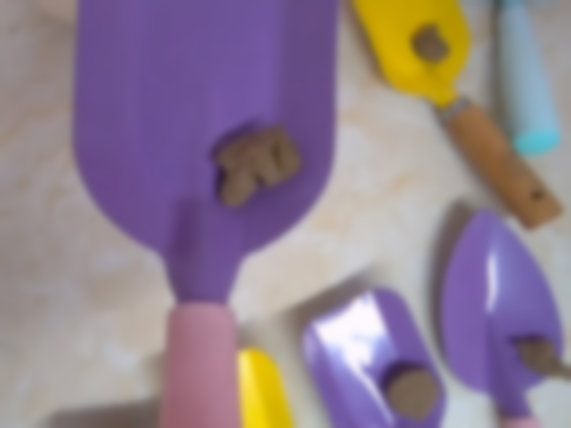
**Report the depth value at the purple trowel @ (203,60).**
Somewhere near 11.6 centimeters.

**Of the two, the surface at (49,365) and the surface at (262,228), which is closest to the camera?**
That's the surface at (262,228).

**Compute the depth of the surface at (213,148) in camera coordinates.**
11.7 centimeters.

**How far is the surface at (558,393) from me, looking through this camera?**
Looks like 28.3 centimeters.

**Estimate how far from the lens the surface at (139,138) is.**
It's about 11.0 centimeters away.

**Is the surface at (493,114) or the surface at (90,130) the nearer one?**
Pretty sure it's the surface at (90,130).

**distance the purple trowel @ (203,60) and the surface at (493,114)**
About 26.3 centimeters apart.

